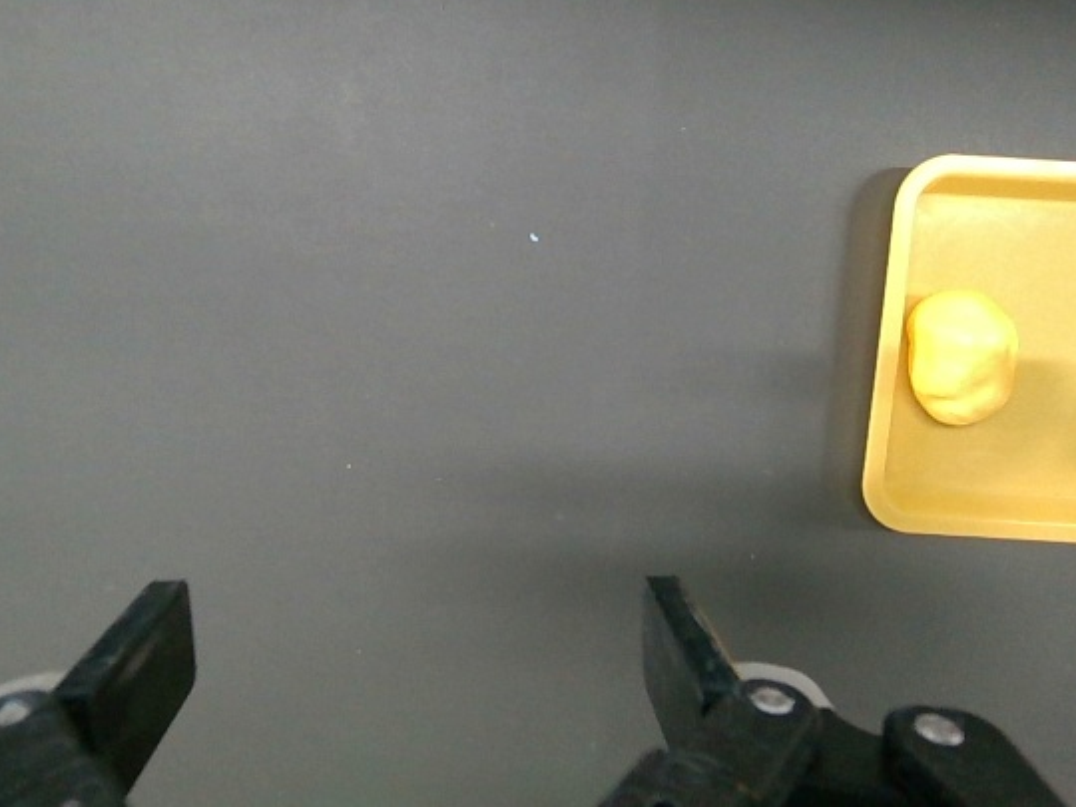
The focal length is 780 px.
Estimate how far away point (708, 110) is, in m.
0.541
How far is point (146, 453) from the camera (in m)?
0.574
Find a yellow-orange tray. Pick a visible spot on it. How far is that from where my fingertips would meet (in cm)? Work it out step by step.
Where the fingertips would meet: at (420, 629), depth: about 16.4 cm
Yellow-orange tray: at (1001, 228), depth: about 54.3 cm
Forward = object depth - fingertip depth = 54.3 - 16.4 = 37.9 cm
Right of the fingertips: about 38.8 cm
Down from the fingertips: about -14.0 cm
Distance = sqrt(forward^2 + right^2 + down^2) = sqrt(37.9^2 + 38.8^2 + (-14.0)^2) = 56.0 cm
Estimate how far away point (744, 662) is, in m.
0.585
